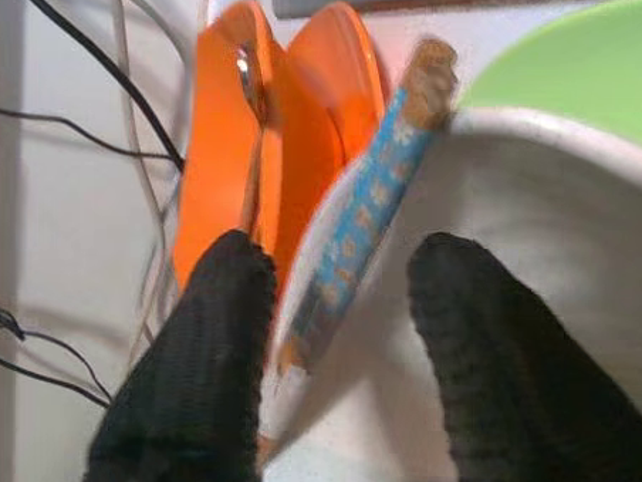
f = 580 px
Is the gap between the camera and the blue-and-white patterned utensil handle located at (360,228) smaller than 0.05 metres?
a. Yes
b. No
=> b.
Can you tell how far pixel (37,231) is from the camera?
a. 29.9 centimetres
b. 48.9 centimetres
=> b.
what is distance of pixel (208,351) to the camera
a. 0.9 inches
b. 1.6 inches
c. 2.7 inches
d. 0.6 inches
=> c.
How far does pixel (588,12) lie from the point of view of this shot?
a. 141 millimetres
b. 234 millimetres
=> a.
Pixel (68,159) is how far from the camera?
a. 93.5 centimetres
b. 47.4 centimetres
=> b.
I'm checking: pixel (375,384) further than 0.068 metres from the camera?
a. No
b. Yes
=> b.
